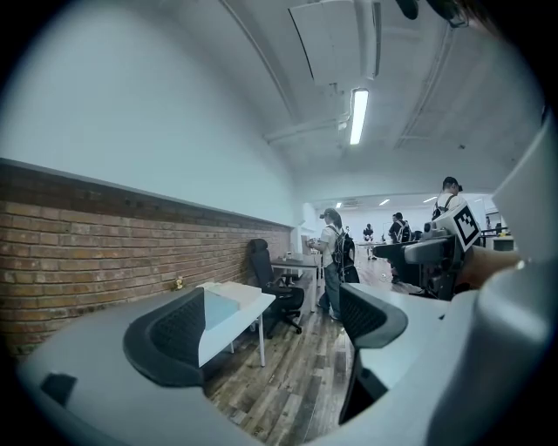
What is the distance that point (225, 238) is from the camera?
1.288 meters

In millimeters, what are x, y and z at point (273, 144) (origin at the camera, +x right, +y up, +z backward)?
(-39, 1444, -2178)

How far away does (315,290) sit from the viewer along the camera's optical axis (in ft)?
6.269

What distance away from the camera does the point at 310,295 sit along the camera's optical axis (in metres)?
2.360

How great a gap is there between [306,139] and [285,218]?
66.86 inches

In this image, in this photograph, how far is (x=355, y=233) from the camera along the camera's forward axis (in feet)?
15.991

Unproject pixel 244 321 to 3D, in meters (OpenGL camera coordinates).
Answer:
(-0.158, -0.506, -0.571)

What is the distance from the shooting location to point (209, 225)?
1113 mm

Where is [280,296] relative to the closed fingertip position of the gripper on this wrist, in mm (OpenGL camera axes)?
(47, -788, -1280)

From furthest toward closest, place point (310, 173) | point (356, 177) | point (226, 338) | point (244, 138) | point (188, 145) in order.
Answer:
1. point (310, 173)
2. point (356, 177)
3. point (244, 138)
4. point (188, 145)
5. point (226, 338)

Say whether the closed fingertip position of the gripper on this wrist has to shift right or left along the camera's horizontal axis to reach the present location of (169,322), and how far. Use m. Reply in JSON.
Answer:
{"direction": "left", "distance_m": 0.070}

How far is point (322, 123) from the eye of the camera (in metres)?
1.552

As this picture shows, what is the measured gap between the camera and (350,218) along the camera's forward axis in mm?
4981

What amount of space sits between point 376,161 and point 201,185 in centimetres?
368.0

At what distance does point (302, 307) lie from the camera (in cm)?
194.2

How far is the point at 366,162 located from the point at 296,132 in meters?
2.117

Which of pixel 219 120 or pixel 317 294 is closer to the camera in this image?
pixel 219 120

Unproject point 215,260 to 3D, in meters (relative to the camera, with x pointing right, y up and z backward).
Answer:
(-0.558, -0.352, -1.144)

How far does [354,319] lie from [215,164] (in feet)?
4.096

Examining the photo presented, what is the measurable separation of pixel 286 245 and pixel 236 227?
5.882 feet

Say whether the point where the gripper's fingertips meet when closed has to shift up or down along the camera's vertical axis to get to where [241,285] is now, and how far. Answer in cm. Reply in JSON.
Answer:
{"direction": "down", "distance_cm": 42.8}

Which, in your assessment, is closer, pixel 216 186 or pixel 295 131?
pixel 216 186

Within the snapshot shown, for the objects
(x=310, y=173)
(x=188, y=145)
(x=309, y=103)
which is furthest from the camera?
(x=310, y=173)

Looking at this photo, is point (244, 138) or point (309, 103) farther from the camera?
point (309, 103)

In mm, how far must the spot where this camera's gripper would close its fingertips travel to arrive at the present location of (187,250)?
1044

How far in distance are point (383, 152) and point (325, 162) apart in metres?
1.516

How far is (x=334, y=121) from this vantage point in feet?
4.903
